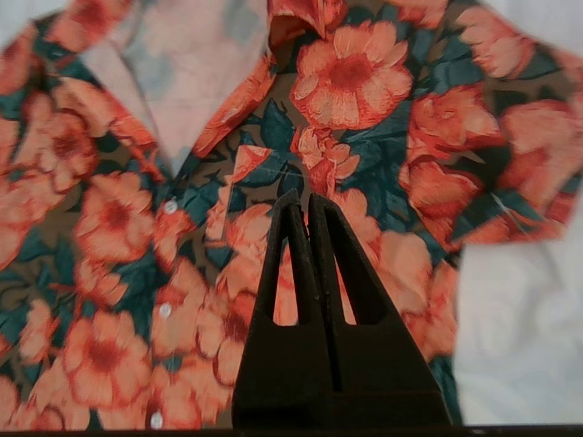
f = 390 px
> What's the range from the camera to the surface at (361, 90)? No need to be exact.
0.33 m
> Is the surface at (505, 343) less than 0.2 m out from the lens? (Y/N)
N
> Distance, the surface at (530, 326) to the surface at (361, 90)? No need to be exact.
0.22 m
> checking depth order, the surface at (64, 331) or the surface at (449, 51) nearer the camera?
the surface at (449, 51)
